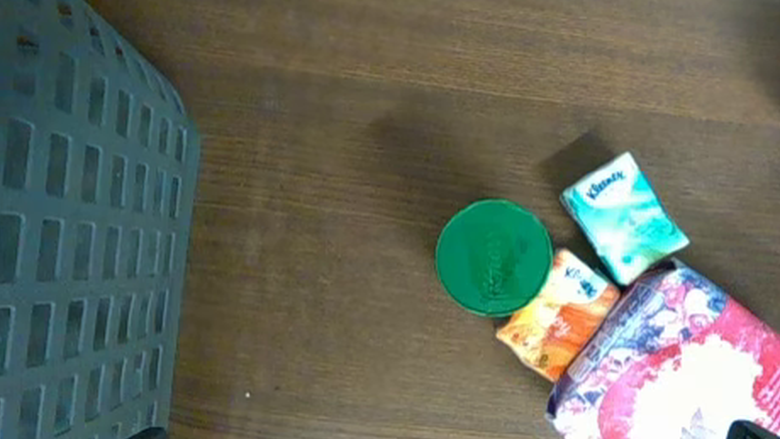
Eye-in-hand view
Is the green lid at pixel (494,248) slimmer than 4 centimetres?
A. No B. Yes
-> A
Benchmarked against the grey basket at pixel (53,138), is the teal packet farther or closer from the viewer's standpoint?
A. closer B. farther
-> B
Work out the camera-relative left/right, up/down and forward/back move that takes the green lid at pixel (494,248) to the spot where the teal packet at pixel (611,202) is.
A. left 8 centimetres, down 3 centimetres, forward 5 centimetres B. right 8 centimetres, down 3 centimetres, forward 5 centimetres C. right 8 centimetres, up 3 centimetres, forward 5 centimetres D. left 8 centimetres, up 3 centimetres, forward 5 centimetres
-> C
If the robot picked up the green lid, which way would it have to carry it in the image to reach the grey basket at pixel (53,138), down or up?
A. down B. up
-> B
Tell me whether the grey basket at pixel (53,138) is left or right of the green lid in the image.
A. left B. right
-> A
